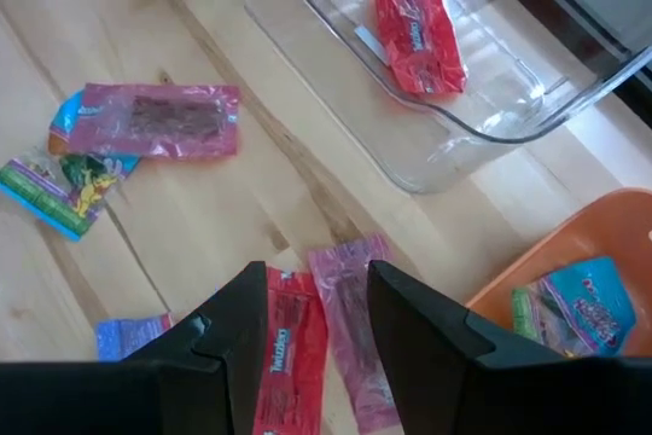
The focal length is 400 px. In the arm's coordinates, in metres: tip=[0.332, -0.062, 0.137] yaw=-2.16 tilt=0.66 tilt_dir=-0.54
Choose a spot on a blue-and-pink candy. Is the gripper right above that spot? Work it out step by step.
Blue-and-pink candy: pixel (582, 303)
Spot straight below the gripper: (315, 314)
Offset right in the image ≈ 0.165 m
Offset up in the image ≈ 0.007 m
Image right, in the arm's axes = (cos(yaw), sin(yaw)) = (cos(-2.16), sin(-2.16)) = (-0.556, -0.831)
Image up, in the arm's axes = (-sin(yaw), cos(yaw)) = (0.831, -0.556)
Move = offset right × image right + offset up × image up = 0.165 × (-0.556, -0.831) + 0.007 × (0.831, -0.556) = (-0.086, -0.141) m
Goal = tip + move = (0.332, -0.062) + (-0.086, -0.141) = (0.246, -0.203) m
Length of the move = √((-0.086)² + (-0.141)²) = 0.165 m
Lined up (within 0.02 m)? 0.165 ≥ 0.02, so no
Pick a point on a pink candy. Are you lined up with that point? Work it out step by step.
Pink candy: pixel (351, 319)
Spot straight below the gripper: (315, 314)
Offset right in the image ≈ 0.022 m
Offset up in the image ≈ -0.003 m
Image right, in the arm's axes = (cos(yaw), sin(yaw)) = (cos(-2.16), sin(-2.16)) = (-0.556, -0.831)
Image up, in the arm's axes = (-sin(yaw), cos(yaw)) = (0.831, -0.556)
Move = offset right × image right + offset up × image up = 0.022 × (-0.556, -0.831) + (-0.003) × (0.831, -0.556) = (-0.015, -0.017) m
Goal = tip + move = (0.332, -0.062) + (-0.015, -0.017) = (0.317, -0.079) m
Length of the move = √((-0.015)² + (-0.017)²) = 0.023 m
Lined up (within 0.02 m)? 0.023 ≥ 0.02, so no
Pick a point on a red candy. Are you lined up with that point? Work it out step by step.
Red candy: pixel (290, 352)
Spot straight below the gripper: (315, 314)
Offset right in the image ≈ -0.015 m
Offset up in the image ≈ -0.022 m
Image right, in the arm's axes = (cos(yaw), sin(yaw)) = (cos(-2.16), sin(-2.16)) = (-0.556, -0.831)
Image up, in the arm's axes = (-sin(yaw), cos(yaw)) = (0.831, -0.556)
Move = offset right × image right + offset up × image up = -0.015 × (-0.556, -0.831) + (-0.022) × (0.831, -0.556) = (-0.010, 0.025) m
Goal = tip + move = (0.332, -0.062) + (-0.010, 0.025) = (0.322, -0.037) m
Length of the move = √((-0.010)² + 0.025²) = 0.027 m
Lined up (within 0.02 m)? 0.027 ≥ 0.02, so no
